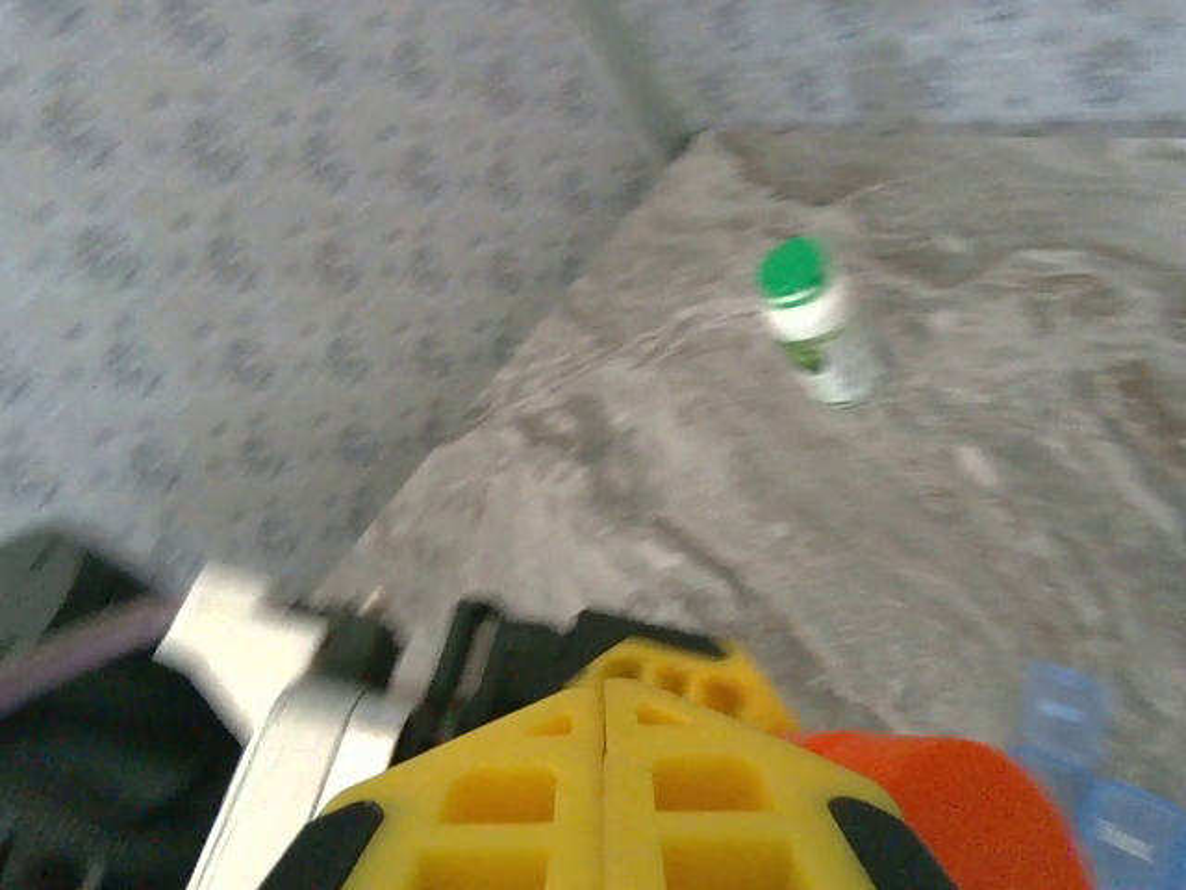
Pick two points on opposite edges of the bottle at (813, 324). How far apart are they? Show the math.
True size ≈ 4.6 cm
Endpoints: (777, 338), (855, 309)
Apparent size = √((855 − 777)² + (338 − 309)²) = 83 px
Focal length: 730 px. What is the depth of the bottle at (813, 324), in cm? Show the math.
Distance = focal length × true size ÷ apparent size = 730 × 4.6 ÷ 83 = 40.5 cm
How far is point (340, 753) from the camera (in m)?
0.117
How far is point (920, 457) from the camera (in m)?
0.414
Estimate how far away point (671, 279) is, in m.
0.638
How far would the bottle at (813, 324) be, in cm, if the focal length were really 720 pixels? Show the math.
Distance = focal length × true size ÷ apparent size = 720 × 4.6 ÷ 83 = 39.9 cm
